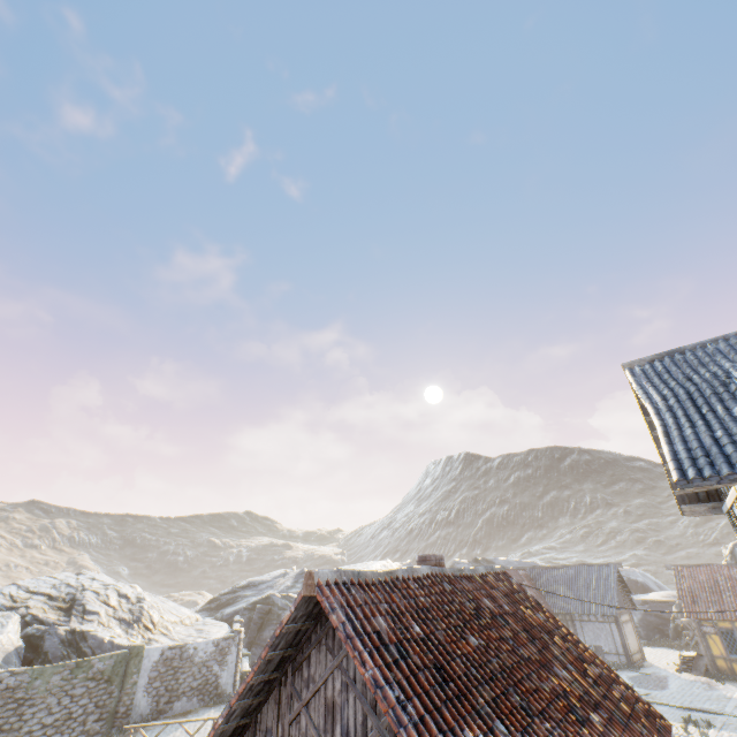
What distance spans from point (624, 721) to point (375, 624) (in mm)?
5688

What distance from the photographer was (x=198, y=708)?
1942 centimetres

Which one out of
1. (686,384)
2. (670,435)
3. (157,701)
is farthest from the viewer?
(157,701)

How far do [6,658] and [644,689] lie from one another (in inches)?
1268

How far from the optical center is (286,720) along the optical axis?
559 centimetres

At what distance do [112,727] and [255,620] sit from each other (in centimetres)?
1532

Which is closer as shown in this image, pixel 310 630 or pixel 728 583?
pixel 310 630

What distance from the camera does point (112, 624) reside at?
23.5 metres

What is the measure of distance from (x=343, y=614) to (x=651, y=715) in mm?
7687

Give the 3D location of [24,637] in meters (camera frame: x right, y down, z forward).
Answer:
(-18.10, 14.16, 19.41)

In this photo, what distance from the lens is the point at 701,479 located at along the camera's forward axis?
519 centimetres

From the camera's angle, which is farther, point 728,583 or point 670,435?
point 728,583

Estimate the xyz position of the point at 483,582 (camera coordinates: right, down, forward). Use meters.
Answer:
(2.85, 5.31, 9.16)

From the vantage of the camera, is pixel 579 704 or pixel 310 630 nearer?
pixel 310 630

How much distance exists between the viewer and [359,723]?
494 cm

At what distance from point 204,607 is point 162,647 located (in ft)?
77.4

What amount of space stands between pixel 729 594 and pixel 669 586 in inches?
1656

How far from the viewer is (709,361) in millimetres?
7227

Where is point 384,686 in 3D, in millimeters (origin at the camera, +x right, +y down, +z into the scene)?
(182, 3736, 4324)

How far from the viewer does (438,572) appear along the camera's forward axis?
8023 mm

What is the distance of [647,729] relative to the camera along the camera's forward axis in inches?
276

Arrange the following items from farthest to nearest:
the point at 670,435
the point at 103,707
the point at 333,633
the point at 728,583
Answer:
the point at 728,583 → the point at 103,707 → the point at 670,435 → the point at 333,633

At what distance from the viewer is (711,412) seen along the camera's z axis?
6141mm
